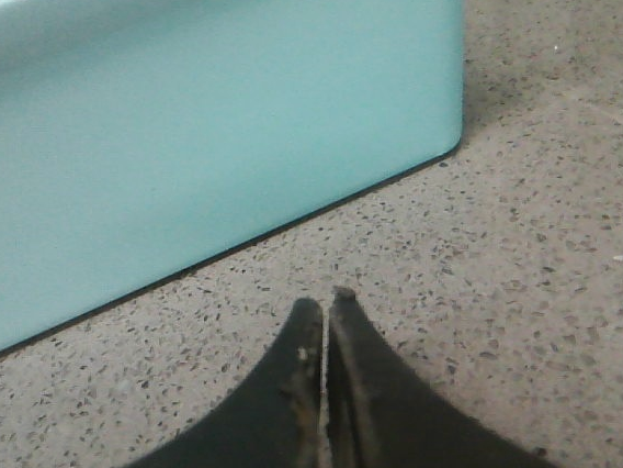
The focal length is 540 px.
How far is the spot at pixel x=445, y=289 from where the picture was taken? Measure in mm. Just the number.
164
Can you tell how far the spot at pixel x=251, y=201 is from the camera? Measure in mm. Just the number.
185
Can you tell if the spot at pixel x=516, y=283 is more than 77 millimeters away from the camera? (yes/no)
yes
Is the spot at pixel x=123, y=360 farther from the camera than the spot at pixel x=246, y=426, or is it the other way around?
spot at pixel x=123, y=360
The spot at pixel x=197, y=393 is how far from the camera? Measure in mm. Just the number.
160
